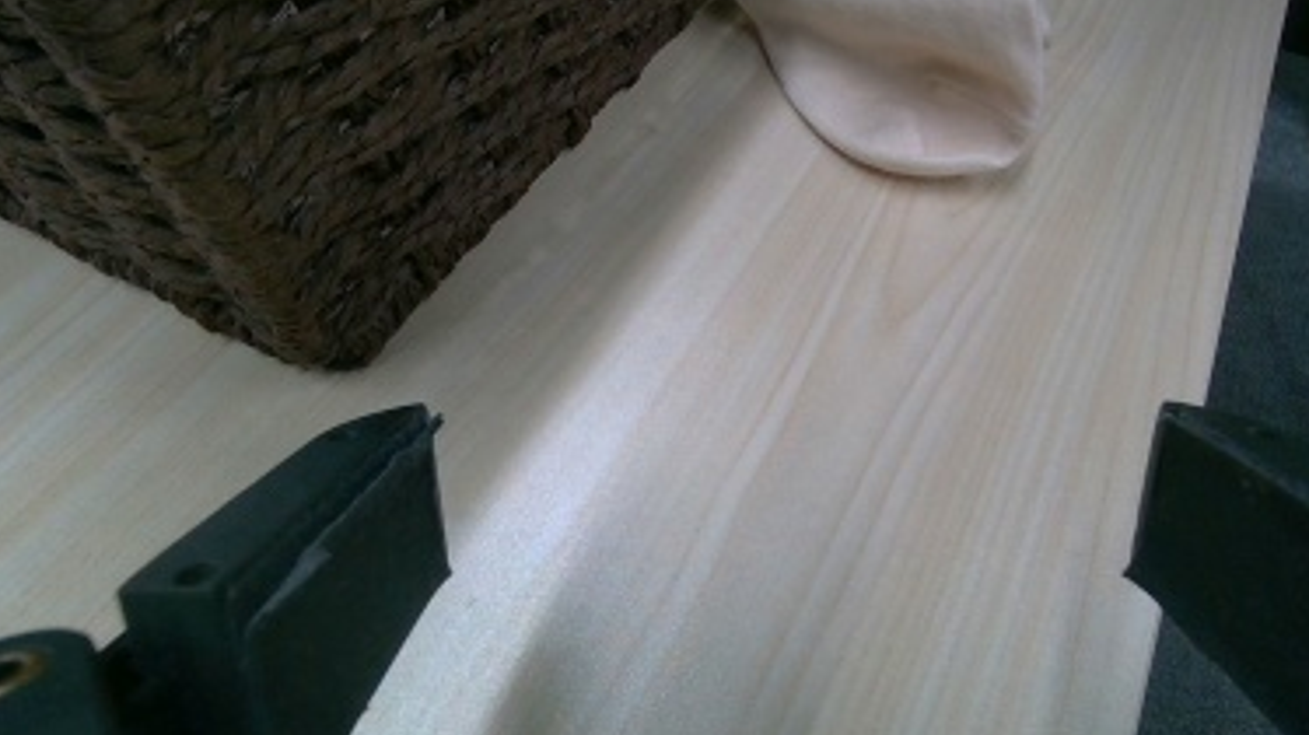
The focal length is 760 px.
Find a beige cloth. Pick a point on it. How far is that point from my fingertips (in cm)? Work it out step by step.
Where the fingertips would meet: pixel (779, 435), depth ≈ 11.4 cm
Beige cloth: pixel (901, 43), depth ≈ 19.2 cm
Ahead = object depth - fingertip depth = 19.2 - 11.4 = 7.8 cm
Right of the fingertips ≈ 3.8 cm
Down from the fingertips ≈ -9.4 cm
Straight-line distance = √(ahead² + right² + down²) = √(7.8² + 3.8² + (-9.4)²) = 12.8 cm
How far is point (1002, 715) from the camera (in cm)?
13.5
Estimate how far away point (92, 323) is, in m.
0.153
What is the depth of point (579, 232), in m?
0.178
